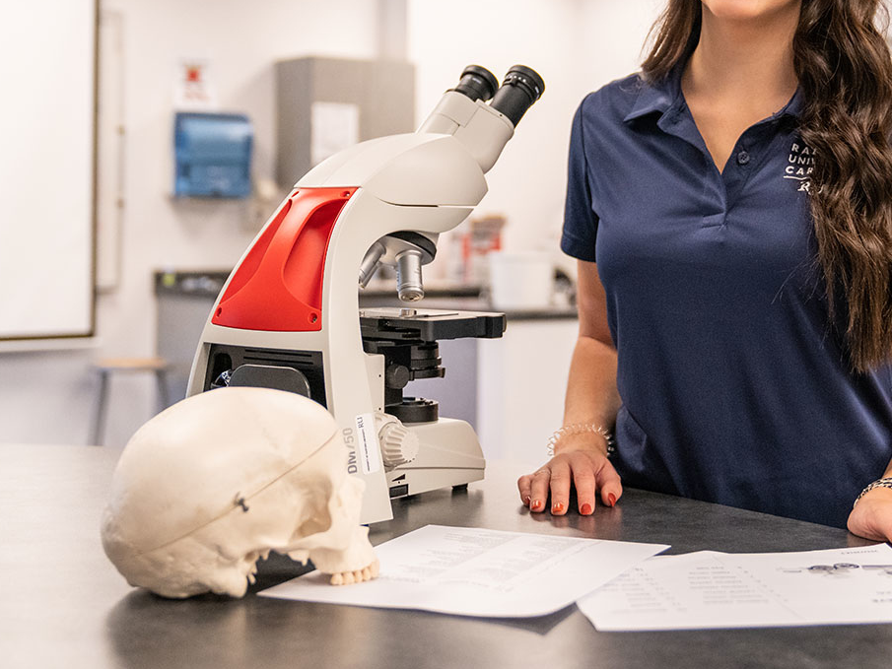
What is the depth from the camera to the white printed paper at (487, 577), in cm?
99.6
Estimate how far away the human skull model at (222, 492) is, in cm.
93.3
